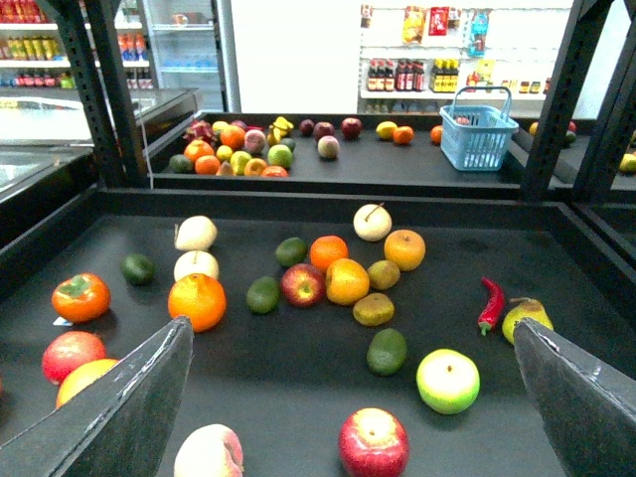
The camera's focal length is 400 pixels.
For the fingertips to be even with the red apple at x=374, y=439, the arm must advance 20.4 centimetres.
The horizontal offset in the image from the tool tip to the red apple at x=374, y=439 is 5.6 centimetres right.
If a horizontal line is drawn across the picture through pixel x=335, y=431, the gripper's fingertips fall above it.
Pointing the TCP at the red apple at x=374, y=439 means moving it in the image down.
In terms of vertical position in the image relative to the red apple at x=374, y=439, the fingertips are further up.
